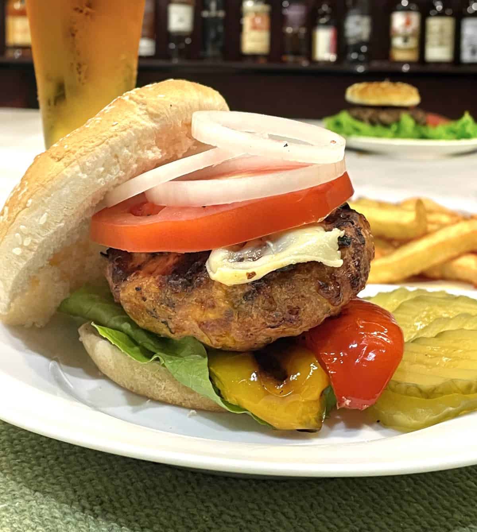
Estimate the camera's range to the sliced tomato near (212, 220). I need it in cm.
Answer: 33.9cm
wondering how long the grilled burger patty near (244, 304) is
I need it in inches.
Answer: 3.3in
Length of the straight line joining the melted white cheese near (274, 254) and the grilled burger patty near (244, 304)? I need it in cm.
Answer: 1.9cm
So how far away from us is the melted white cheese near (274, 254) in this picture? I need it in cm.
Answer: 33.5cm
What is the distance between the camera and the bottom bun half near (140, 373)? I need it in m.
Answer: 0.362m
